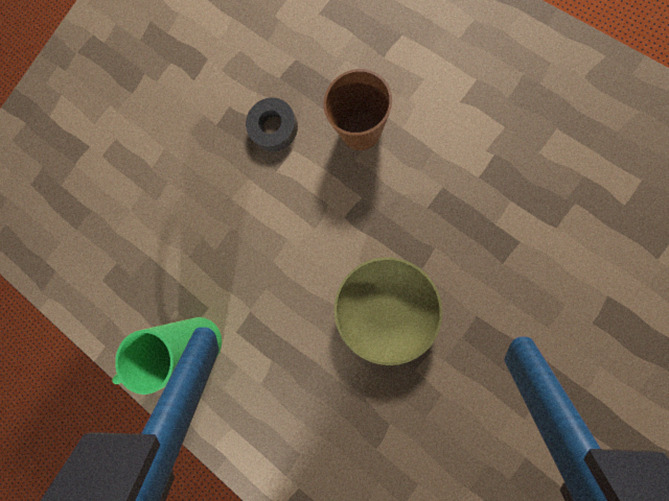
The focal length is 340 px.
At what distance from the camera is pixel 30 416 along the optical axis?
3.970 ft

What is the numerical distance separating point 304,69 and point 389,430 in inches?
19.20

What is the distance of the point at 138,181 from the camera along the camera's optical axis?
1.617 feet

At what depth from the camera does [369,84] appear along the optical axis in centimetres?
39.6

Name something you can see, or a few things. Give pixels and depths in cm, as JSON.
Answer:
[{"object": "cup", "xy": [359, 106], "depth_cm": 44.1}, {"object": "mug", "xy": [152, 355], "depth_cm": 41.1}, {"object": "bowl", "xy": [388, 311], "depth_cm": 42.7}]

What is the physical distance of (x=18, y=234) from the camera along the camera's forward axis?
0.513 metres

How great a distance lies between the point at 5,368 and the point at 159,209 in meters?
1.304

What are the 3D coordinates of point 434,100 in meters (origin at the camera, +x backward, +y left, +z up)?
(-0.443, -0.130, 0.195)

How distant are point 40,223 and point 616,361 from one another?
79.1 cm

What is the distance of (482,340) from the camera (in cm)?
41.3

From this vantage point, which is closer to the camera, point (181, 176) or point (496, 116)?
point (496, 116)

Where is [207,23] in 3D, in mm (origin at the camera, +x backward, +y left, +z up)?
(-497, 185, 331)

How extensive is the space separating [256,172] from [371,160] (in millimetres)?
158

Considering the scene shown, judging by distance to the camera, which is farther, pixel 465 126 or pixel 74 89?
pixel 74 89

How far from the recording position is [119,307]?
48.2 centimetres

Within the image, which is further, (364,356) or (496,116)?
(496,116)

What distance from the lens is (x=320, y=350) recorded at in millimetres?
439

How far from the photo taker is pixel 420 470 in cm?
41.2
